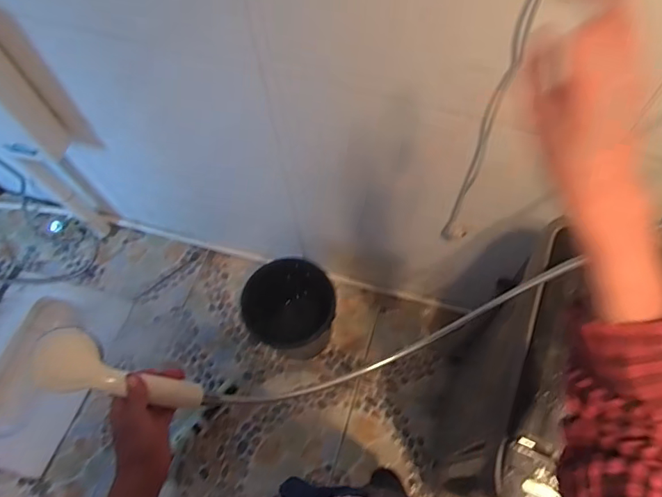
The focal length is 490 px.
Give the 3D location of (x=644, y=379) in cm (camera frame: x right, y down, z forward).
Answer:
(20.2, 8.4, 30.0)

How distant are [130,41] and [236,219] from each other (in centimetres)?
60.3

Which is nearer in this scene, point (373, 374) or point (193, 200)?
point (373, 374)

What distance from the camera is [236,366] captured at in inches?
58.34

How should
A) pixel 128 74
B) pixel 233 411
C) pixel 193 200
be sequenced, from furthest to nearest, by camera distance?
pixel 193 200, pixel 233 411, pixel 128 74

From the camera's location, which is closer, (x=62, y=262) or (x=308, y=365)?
(x=308, y=365)

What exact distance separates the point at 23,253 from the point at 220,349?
2.481ft

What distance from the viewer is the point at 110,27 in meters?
1.170

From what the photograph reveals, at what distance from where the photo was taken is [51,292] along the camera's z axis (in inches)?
66.02

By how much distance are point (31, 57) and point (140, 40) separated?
0.266 meters

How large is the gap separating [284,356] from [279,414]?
0.166 m

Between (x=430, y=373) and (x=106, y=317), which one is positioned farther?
(x=106, y=317)

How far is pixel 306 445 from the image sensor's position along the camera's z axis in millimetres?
1386

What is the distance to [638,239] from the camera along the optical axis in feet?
0.992

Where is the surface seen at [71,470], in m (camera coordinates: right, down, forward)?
(-0.720, 0.618, 1.434)

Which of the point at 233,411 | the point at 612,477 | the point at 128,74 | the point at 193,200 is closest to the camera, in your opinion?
the point at 612,477

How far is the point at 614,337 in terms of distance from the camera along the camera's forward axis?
0.305 m

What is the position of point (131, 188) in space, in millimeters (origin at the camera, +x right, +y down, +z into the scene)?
(-595, -180, 1532)

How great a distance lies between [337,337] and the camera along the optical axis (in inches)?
60.84

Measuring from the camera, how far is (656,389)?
29.7 cm

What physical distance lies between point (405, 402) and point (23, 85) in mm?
1193

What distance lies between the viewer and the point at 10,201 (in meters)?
1.739

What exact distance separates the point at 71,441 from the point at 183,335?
40.8 cm
